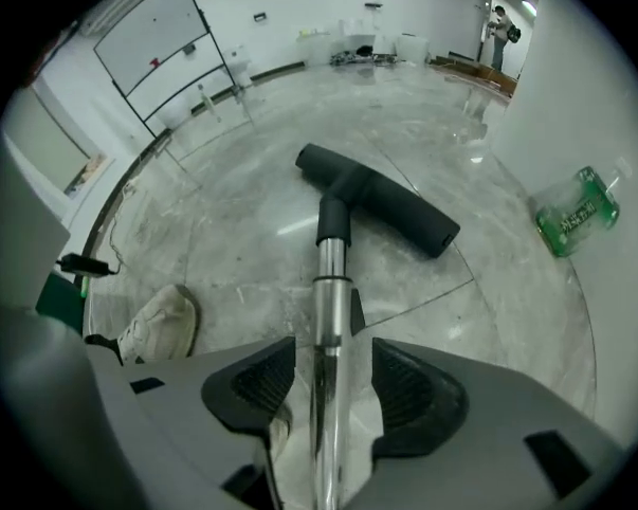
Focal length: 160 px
* **camera-to-point at (379,156) distance:** 10.0 inches
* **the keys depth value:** not found
* **depth at the point at (475,237):** 6.2 inches
* **black floor nozzle pixel:** (376,198)
